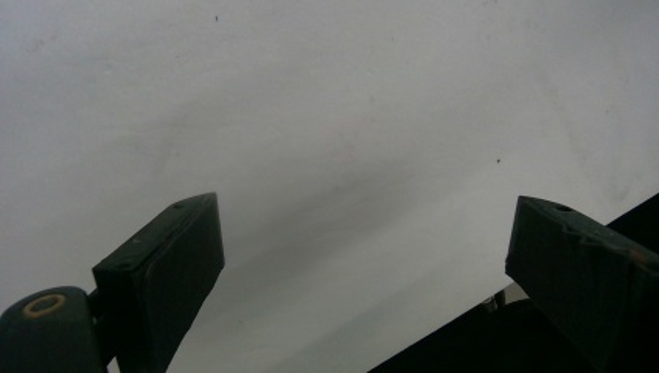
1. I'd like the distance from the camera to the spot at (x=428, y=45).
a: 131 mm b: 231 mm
a
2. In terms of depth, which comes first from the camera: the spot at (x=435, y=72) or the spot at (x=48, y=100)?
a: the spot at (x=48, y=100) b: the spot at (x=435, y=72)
a
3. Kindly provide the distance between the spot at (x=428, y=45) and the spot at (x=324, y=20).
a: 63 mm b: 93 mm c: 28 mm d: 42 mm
d
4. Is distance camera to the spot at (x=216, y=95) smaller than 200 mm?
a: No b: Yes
b
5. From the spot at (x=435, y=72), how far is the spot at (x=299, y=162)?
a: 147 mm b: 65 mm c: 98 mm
b
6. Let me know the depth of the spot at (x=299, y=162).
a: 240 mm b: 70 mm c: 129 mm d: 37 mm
c
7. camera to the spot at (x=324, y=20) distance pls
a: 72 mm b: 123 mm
b
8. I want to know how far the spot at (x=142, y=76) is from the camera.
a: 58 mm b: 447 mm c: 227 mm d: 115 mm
d
